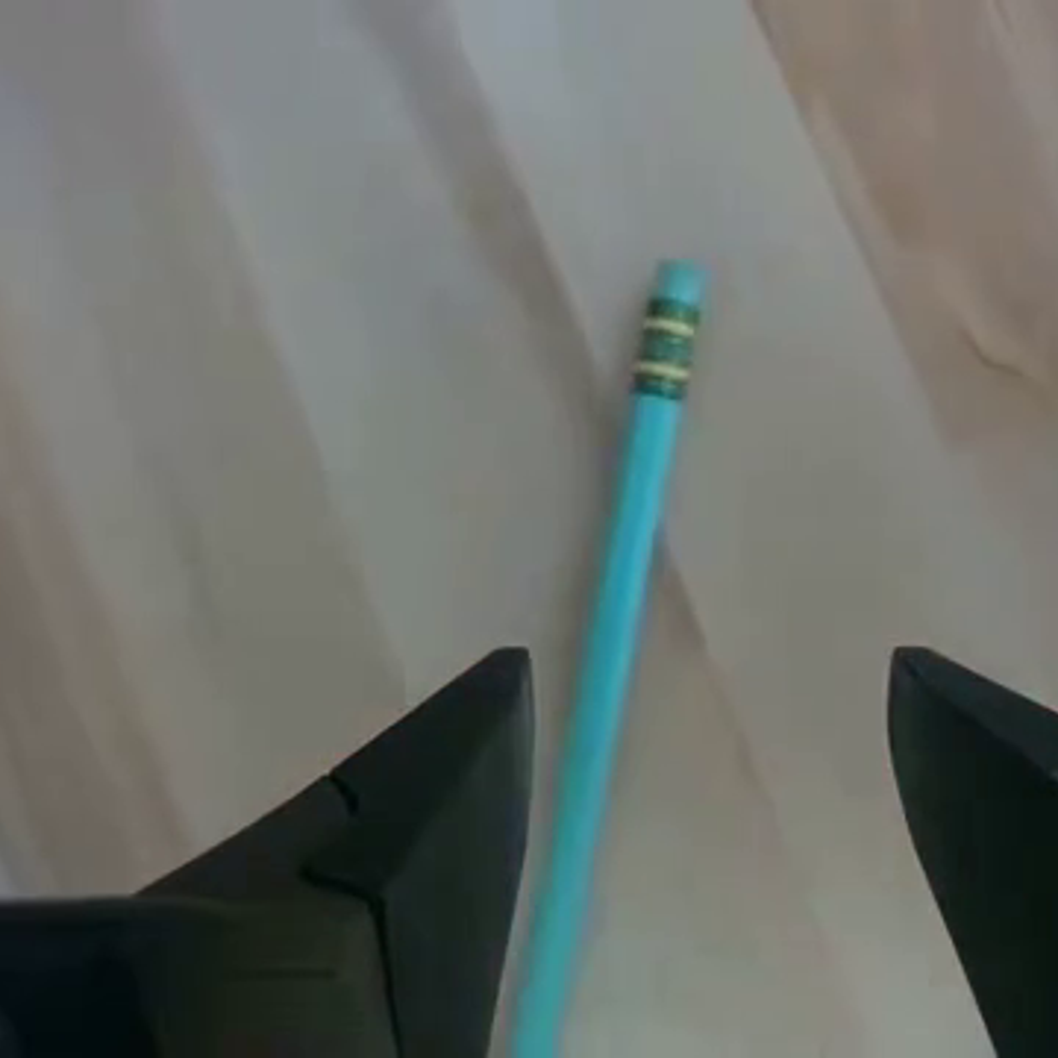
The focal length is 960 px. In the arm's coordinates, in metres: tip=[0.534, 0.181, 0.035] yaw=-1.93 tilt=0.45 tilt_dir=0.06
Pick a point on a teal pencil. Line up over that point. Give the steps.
Teal pencil: pixel (612, 630)
Spot straight below the gripper: (755, 656)
Offset right in the image ≈ -0.021 m
Offset up in the image ≈ 0.004 m
Image right, in the arm's axes = (cos(yaw), sin(yaw)) = (cos(-1.93), sin(-1.93)) = (-0.352, -0.936)
Image up, in the arm's axes = (-sin(yaw), cos(yaw)) = (0.936, -0.352)
Move = offset right × image right + offset up × image up = -0.021 × (-0.352, -0.936) + 0.004 × (0.936, -0.352) = (0.011, 0.018) m
New position = tip + move = (0.534, 0.181) + (0.011, 0.018) = (0.545, 0.199) m
Length of the move = √(0.011² + 0.018²) = 0.021 m
Lined up already (within 0.02 m)? 0.021 ≥ 0.02, so no
